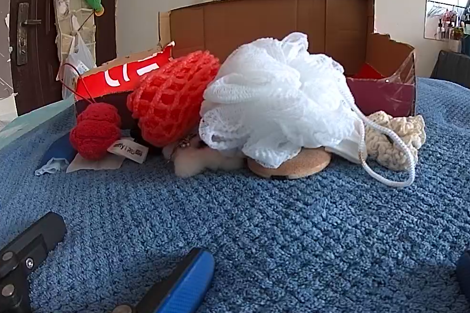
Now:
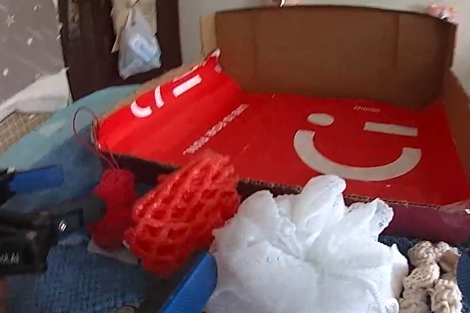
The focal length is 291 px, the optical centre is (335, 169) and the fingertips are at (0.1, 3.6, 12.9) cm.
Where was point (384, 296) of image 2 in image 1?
[350, 103]
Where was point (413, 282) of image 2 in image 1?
[370, 123]
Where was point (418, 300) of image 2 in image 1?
[379, 137]
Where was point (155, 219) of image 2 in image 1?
[157, 86]
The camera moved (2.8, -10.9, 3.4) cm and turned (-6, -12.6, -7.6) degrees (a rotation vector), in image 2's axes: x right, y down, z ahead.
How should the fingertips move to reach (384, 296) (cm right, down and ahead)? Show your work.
Match in image 1: (350, 103)
Lens distortion: large, but it has little effect on this depth
Corrected for the turn = (350, 103) rotated by (6, 12.6, 7.6) degrees = (429, 74)
Disparity in y = 74 − 296 = -222 px
Pixels from centre = 74 − 169 = -95 px
Depth = (focal length × move down − pixels from centre × move ahead) ÷ disparity = (291 × (-10.9) − (-95) × 3.4) ÷ (-222) = (-3171.9 − (-323)) ÷ (-222) = -2848.9 ÷ (-222) = 12.8 cm
Right of the camera ≈ 2.3 cm
Down from the camera ≈ 6.0 cm
Offset = (right, down, depth) − fingertips = (2.3, 6.0, 12.8) − (0.1, 3.6, 12.9) = (2.2, 2.4, -0.1) cm
Would closing now pinch that exact spot? no
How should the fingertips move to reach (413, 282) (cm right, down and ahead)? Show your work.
Match in image 1: (370, 123)
Lens distortion: large, but it has little effect on this depth
Corrected for the turn = (370, 123) rotated by (6, 12.6, 7.6) degrees = (448, 98)
Disparity in y = 98 − 282 = -184 px
Pixels from centre = 98 − 169 = -71 px
Depth = (focal length × move down − pixels from centre × move ahead) ÷ disparity = (291 × (-10.9) − (-71) × 3.4) ÷ (-184) = (-3171.9 − (-241.4)) ÷ (-184) = -2930.5 ÷ (-184) = 15.9 cm
Right of the camera ≈ 4.6 cm
Down from the camera ≈ 6.7 cm
Offset = (right, down, depth) − fingertips = (4.6, 6.7, 15.9) − (0.1, 3.6, 12.9) = (4.5, 3.1, 3.0) cm
Would closing now pinch that exact spot? no
